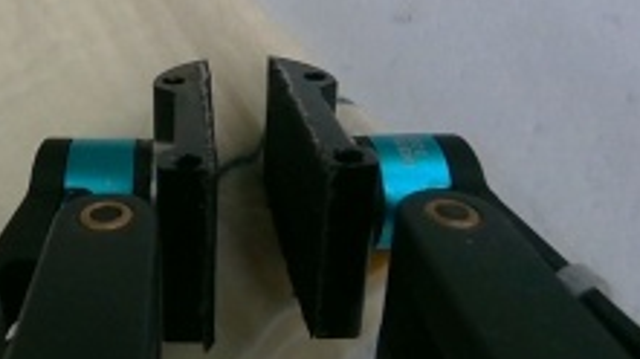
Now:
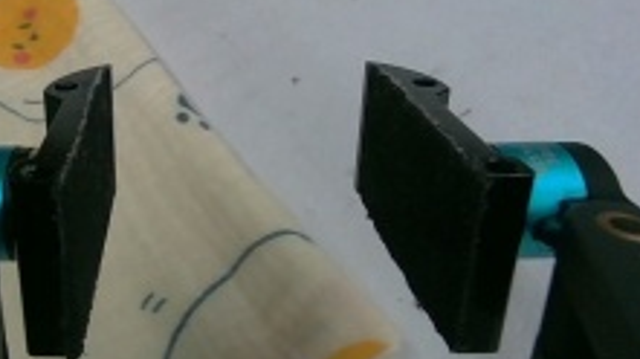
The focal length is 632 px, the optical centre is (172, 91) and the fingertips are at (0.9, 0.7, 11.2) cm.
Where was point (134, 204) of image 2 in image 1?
[118, 62]
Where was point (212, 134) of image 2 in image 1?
out of view
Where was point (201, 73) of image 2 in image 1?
out of view
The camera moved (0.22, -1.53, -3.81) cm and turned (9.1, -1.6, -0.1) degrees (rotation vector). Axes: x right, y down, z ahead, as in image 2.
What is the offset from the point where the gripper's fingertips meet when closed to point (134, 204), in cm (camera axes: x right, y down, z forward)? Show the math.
Same point in image 1: (118, 62)
Lens distortion: small
Without the rotation = (118, 62) rotated by (-9.1, 1.6, 0.1) degrees = (135, 163)
Parallax in y = 163 - 204 = -41 px
Pixels from centre = 163 - 91 = 72 px
Depth = (focal length * move down - pixels from centre * move ahead) / parallax = (632 * (-1.53) - 72 * (-3.81)) / (-41) = (-966.96 - (-274.32)) / (-41) = -692.64 / (-41) = 16.9 cm
Right of the camera = (x - centre x) * depth / focal length = (134 - 172) * 16.9 / 632 = -1.0 cm
Down from the camera = (y - centre y) * depth / focal length = (204 - 91) * 16.9 / 632 = 3.0 cm
From the fingertips = (right, down, depth) - fingertips = (-1.0, 3.0, 16.9) - (0.9, 0.7, 11.2) = (-1.9, 2.3, 5.7) cm
Is that point where the fingertips would close? no
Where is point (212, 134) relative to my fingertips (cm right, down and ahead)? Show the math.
Same point in image 1: out of view, so can't triangulate
Depth by eye ≈ 16.3 cm
Right of the camera = (x - centre x) * depth / focal length = (212 - 172) * 16.3 / 632 = 1.0 cm
Down from the camera = (y - centre y) * depth / focal length = (134 - 91) * 16.3 / 632 = 1.1 cm
From the fingertips = (right, down, depth) - fingertips = (1.0, 1.1, 16.3) - (0.9, 0.7, 11.2) = (0.1, 0.4, 5.1) cm
Is that point where the fingertips would close? no
